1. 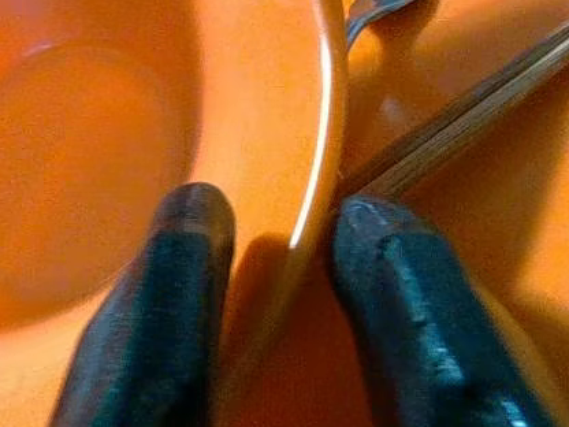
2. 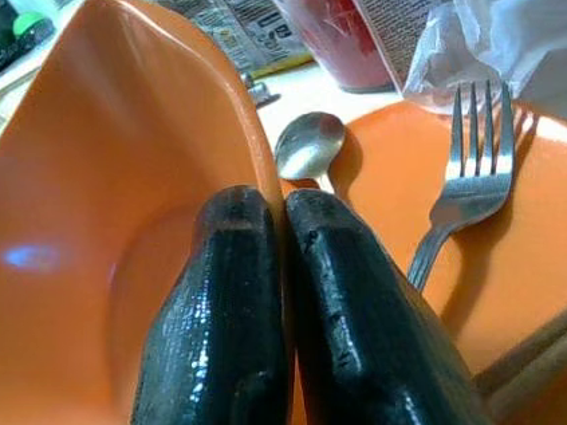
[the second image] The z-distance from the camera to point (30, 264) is 24.4 centimetres.
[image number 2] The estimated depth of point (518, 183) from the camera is 19.3 centimetres.
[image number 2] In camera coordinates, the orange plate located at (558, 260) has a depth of 16.6 centimetres.
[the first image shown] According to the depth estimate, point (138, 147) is 16.1 centimetres from the camera.
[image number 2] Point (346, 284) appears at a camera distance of 6.8 centimetres.
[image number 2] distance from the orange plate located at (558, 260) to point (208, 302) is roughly 13.5 centimetres
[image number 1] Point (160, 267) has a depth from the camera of 6.9 centimetres.
